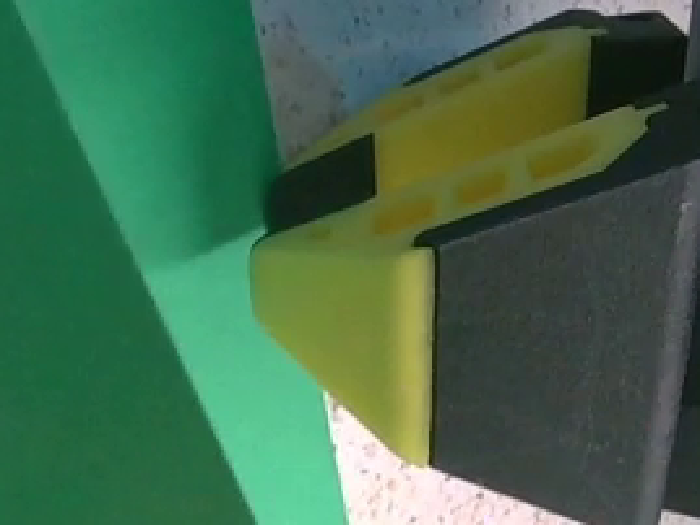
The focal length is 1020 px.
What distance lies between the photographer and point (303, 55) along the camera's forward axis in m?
0.19

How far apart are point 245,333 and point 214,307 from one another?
0.033 feet

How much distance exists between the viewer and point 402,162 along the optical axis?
7.31 inches

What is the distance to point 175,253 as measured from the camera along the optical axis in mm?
170

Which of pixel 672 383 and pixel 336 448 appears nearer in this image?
pixel 672 383

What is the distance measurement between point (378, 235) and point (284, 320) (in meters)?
0.02

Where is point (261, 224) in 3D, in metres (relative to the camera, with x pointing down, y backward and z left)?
(-0.007, -0.188, 0.017)

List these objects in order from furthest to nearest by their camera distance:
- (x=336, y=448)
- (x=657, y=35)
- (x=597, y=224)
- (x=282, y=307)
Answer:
(x=336, y=448) → (x=657, y=35) → (x=282, y=307) → (x=597, y=224)

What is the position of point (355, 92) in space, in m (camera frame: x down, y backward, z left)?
(-0.034, -0.208, -0.001)

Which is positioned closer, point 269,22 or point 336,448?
point 269,22

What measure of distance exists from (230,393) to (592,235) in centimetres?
7.9

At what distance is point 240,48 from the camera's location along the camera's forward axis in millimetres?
178

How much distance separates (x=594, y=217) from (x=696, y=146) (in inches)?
0.58

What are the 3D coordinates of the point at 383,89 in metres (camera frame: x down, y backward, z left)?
(-0.036, -0.215, -0.007)

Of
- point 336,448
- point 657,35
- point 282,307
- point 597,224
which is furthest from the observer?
point 336,448

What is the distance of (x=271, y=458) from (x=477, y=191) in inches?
3.04

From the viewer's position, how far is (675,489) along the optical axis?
0.16 m

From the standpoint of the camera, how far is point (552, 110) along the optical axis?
0.605 feet

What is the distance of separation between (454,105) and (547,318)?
57 millimetres

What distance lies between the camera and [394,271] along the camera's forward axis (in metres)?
0.14

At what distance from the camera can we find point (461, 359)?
142 mm

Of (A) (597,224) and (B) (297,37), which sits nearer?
(A) (597,224)

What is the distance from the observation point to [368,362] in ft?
0.48
